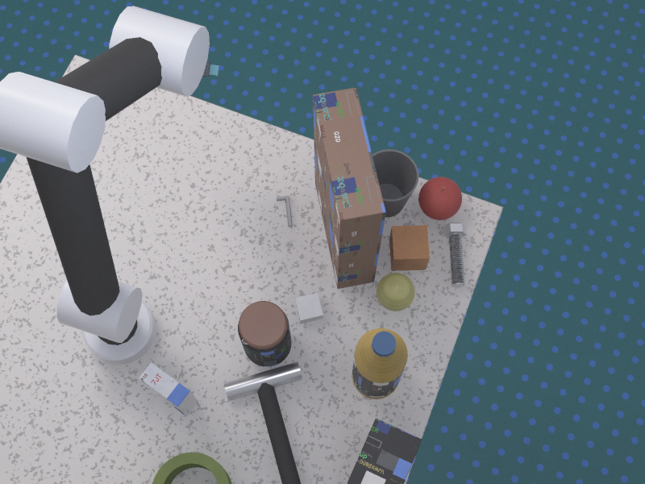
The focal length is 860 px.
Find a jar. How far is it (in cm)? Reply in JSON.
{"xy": [264, 333], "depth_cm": 116.4}
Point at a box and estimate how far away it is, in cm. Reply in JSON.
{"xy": [347, 187], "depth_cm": 106.3}
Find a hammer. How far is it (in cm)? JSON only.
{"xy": [272, 411], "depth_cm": 121.5}
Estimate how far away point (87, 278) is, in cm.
104.4
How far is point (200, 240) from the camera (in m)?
1.334
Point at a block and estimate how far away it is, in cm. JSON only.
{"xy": [309, 308], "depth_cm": 127.6}
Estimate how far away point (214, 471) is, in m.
1.165
